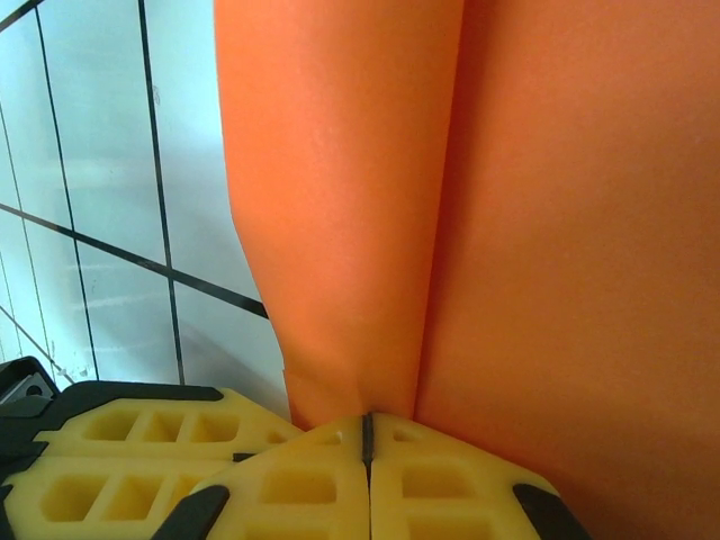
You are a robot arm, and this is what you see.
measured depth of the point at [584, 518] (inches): 3
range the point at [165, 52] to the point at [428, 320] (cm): 11
